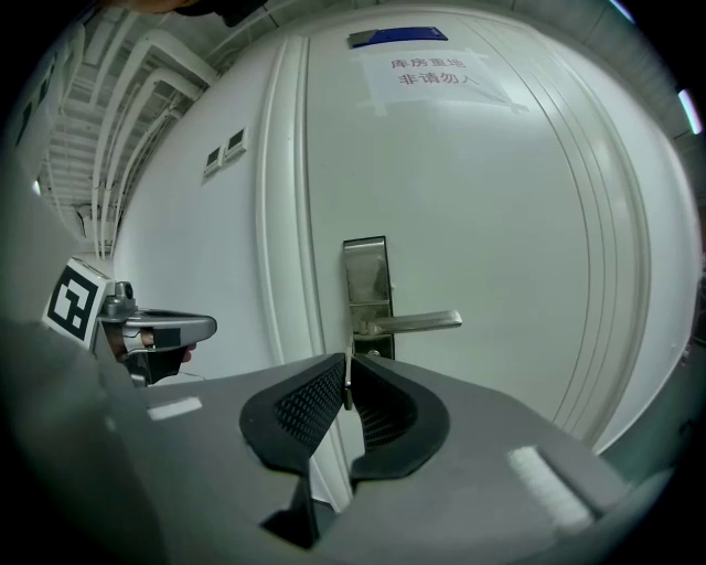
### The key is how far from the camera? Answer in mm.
~100 mm

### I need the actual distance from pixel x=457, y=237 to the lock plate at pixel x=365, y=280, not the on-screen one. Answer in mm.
~156 mm

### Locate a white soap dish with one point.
I can't answer that: there isn't a white soap dish in the photo.

